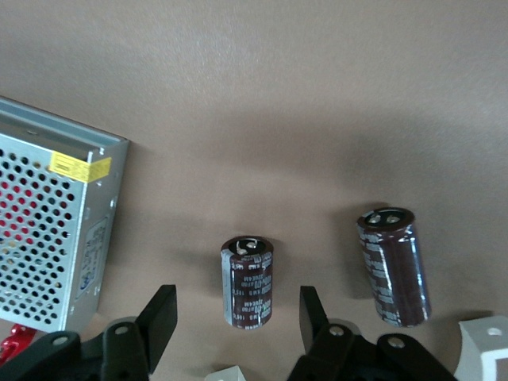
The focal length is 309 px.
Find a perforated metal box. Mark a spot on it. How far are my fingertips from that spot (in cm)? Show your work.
Where the fingertips would meet: pixel (237, 310), depth ~ 16.4 cm
Perforated metal box: pixel (50, 239), depth ~ 16.1 cm
Forward = object depth - fingertip depth = 16.1 - 16.4 = -0.3 cm
Right of the fingertips ~ -9.8 cm
Down from the fingertips ~ -3.8 cm
Distance = sqrt(forward**2 + right**2 + down**2) = sqrt((-0.3)**2 + (-9.8)**2 + (-3.8)**2) = 10.5 cm
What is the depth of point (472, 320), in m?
0.192
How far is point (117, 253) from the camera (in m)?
0.200
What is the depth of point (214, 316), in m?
0.208
